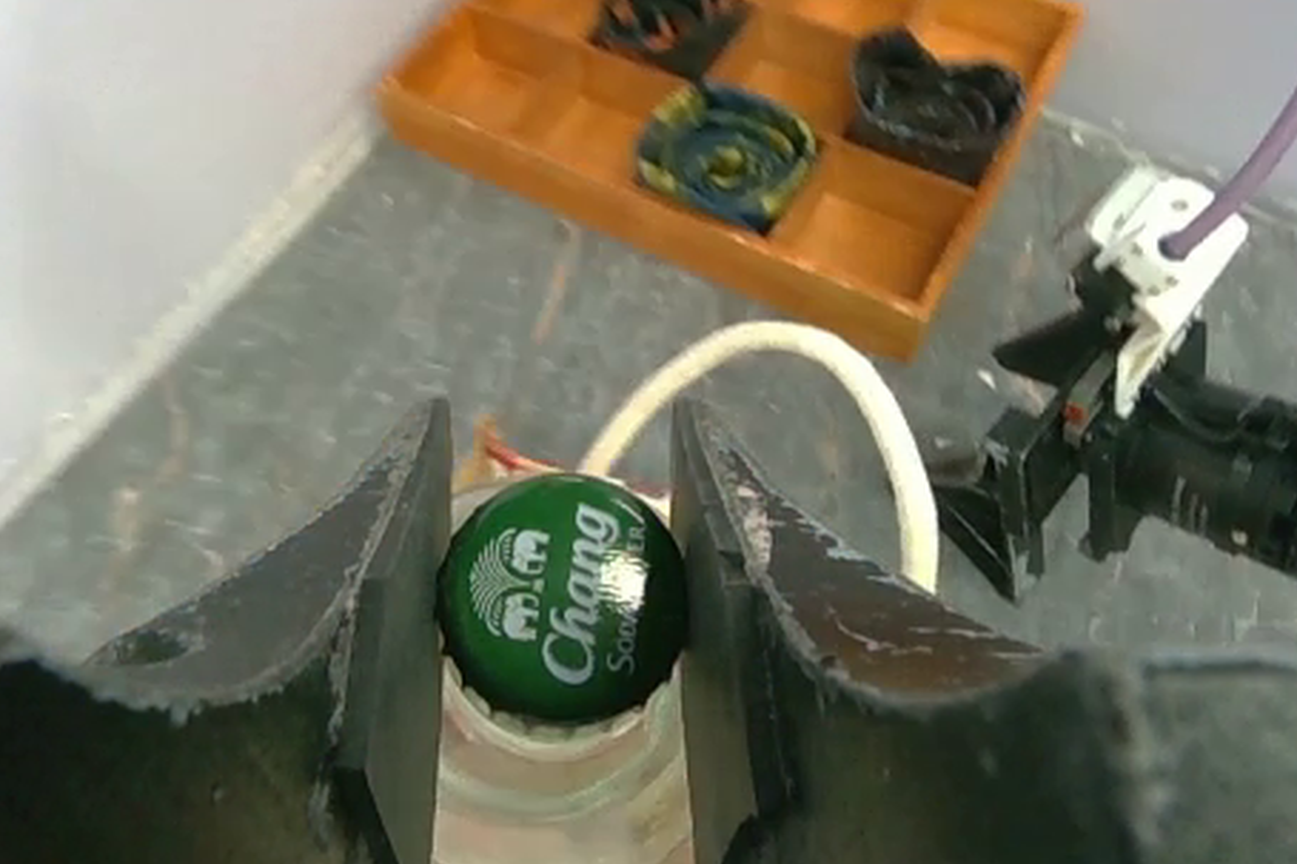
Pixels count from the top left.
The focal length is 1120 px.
Question: Any idea how wide the green cap at pixel column 560, row 583 is? Tell me briefly.
Answer: roughly 18mm

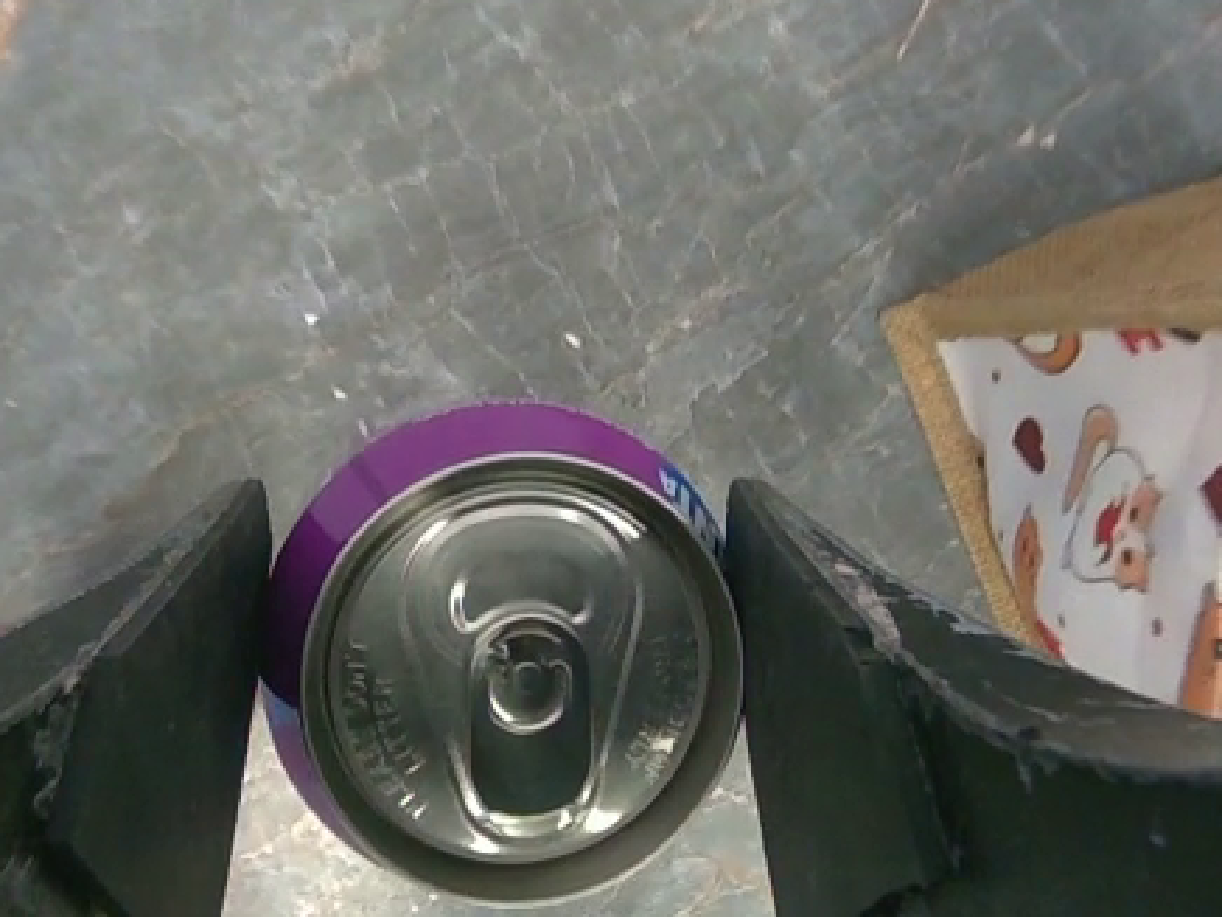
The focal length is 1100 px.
Question: Any idea how wide the purple beverage can at pixel column 503, row 663 is? Tell me briefly.
Answer: roughly 58mm

